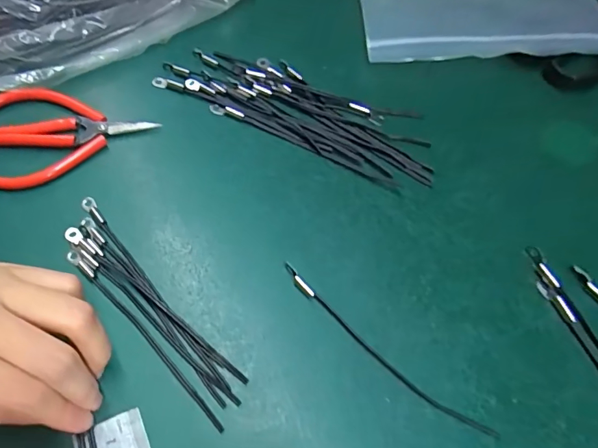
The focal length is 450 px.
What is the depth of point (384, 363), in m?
0.218
